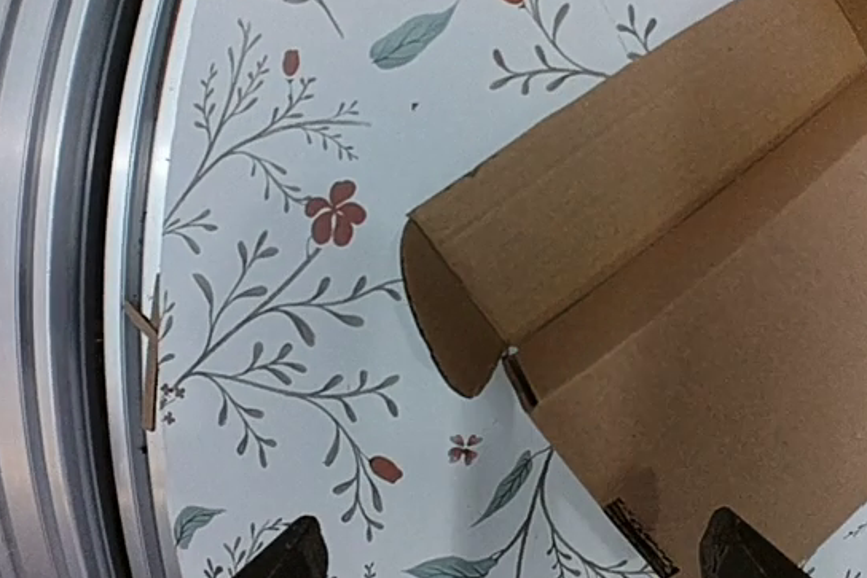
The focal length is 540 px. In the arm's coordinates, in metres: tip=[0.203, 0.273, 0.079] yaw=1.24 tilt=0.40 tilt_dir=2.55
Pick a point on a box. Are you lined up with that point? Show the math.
Box: at (733, 269)
Going straight down, the gripper lands at: (488, 427)
Offset right in the image ≈ 0.051 m
Offset up in the image ≈ 0.050 m
Image right, in the arm's axes = (cos(yaw), sin(yaw)) = (cos(1.24), sin(1.24)) = (0.325, 0.946)
Image up, in the arm's axes = (-sin(yaw), cos(yaw)) = (-0.946, 0.325)
Move = offset right * image right + offset up * image up = 0.051 * (0.325, 0.946) + 0.050 * (-0.946, 0.325) = (-0.031, 0.064) m
Target = tip + move = (0.203, 0.273) + (-0.031, 0.064) = (0.172, 0.337) m
Distance to move = sqrt((-0.031)^2 + 0.064^2) = 0.071 m
Lined up (within 0.02 m)? 0.071 >= 0.02, so no
